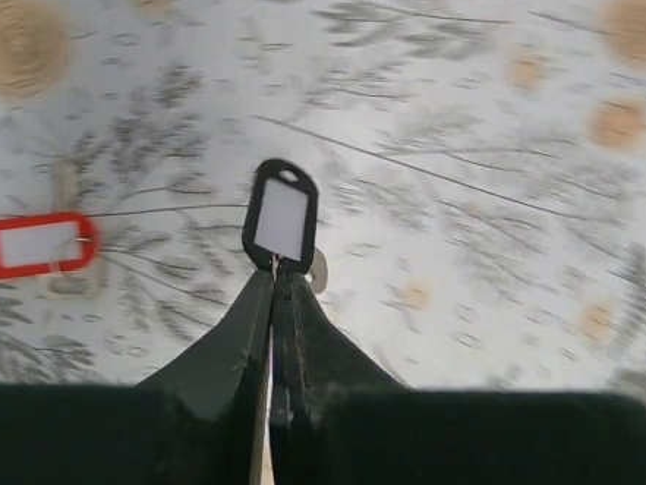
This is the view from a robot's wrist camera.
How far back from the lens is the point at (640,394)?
25.1 centimeters
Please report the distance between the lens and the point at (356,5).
21.0 centimeters
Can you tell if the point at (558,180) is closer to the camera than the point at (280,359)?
no
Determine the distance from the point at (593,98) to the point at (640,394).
12.6 centimeters
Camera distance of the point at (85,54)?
19.9 centimeters
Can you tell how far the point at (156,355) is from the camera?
21.9 centimeters
